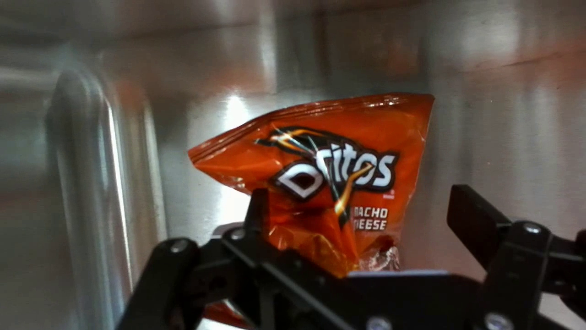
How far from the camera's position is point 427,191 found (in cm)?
19.8

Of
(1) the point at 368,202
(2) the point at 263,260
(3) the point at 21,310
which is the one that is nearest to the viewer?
(2) the point at 263,260

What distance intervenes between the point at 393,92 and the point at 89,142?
18.7 centimetres

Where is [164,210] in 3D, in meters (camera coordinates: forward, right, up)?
(0.227, -0.090, -0.033)

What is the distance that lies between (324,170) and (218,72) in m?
0.10

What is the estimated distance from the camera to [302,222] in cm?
16.7

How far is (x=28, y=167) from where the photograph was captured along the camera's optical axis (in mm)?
186

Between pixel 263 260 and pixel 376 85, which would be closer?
pixel 263 260

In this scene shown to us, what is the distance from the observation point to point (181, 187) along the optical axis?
0.23m

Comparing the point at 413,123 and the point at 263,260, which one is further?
the point at 413,123

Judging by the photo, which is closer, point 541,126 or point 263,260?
point 263,260

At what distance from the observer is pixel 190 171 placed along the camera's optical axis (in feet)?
0.73

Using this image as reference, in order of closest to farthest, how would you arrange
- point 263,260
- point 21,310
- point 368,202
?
1. point 263,260
2. point 368,202
3. point 21,310

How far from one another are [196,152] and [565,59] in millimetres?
194

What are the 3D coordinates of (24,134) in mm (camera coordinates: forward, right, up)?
(184, -149, 15)

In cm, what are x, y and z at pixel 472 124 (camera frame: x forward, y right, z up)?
(18.8, 9.9, 2.1)

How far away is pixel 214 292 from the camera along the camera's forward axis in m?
0.11

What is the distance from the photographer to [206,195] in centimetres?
22.3

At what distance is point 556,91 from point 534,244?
119 millimetres

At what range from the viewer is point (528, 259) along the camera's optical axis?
0.293 feet

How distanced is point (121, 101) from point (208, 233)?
4.04 inches

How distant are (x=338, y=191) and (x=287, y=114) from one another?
0.05 meters

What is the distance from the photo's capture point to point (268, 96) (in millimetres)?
210
